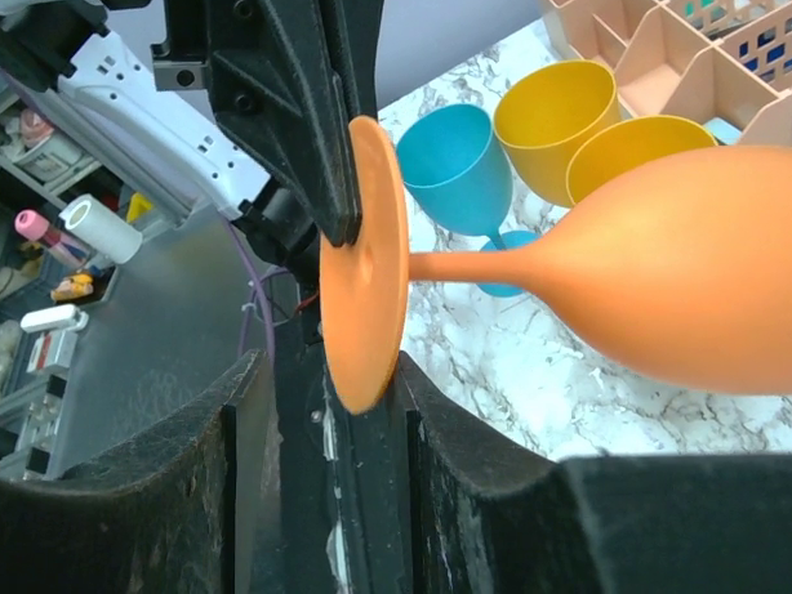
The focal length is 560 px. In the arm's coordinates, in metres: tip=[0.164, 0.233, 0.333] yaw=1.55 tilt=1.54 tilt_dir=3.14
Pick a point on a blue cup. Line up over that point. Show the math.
Blue cup: pixel (470, 210)
Where the gripper would land: (341, 369)
Gap right in the image ≈ 0.001 m
Gap up in the image ≈ 0.233 m
Image right, in the arm's axes = (cos(yaw), sin(yaw)) = (cos(1.55), sin(1.55)) = (0.021, 1.000)
Image up, in the arm's axes = (-sin(yaw), cos(yaw)) = (-1.000, 0.021)
Move = gap right × image right + gap up × image up = 0.001 × (0.021, 1.000) + 0.233 × (-1.000, 0.021) = (-0.233, 0.006) m
New position = tip + move = (0.164, 0.233) + (-0.233, 0.006) = (-0.069, 0.239) m
Length of the move = √((-0.233)² + 0.006²) = 0.233 m
Already lined up (within 0.02 m)? 0.233 ≥ 0.02, so no
